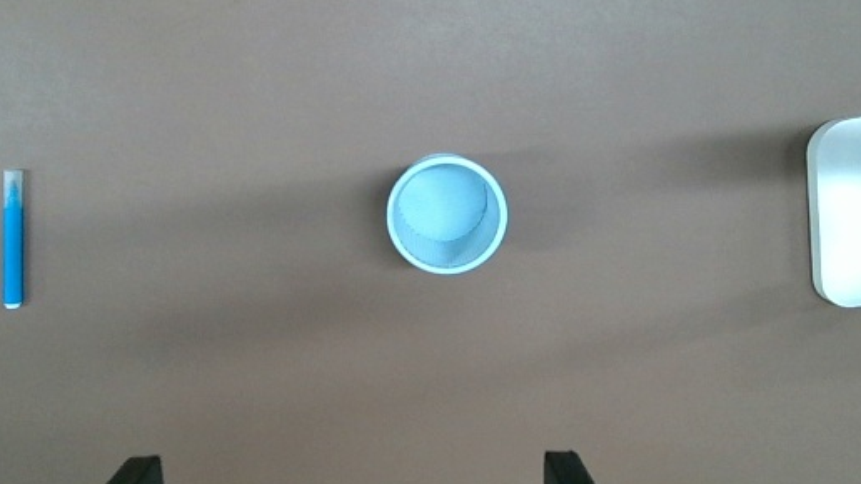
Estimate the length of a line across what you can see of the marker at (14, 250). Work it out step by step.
Real size ≈ 13.1 cm
Edges: (14, 169), (14, 307)
Size in pixels = 307 − 169 = 138 px
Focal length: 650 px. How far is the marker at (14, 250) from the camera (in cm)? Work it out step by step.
Distance from the camera = focal length × real size / size in pixels = 650 × 13.1 / 138 = 61.7 cm
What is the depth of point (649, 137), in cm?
56.4
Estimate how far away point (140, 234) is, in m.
0.598
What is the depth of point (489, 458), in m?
0.634
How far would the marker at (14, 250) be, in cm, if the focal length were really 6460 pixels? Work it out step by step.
Distance from the camera = focal length × real size / size in pixels = 6460 × 13.1 / 138 = 613.2 cm
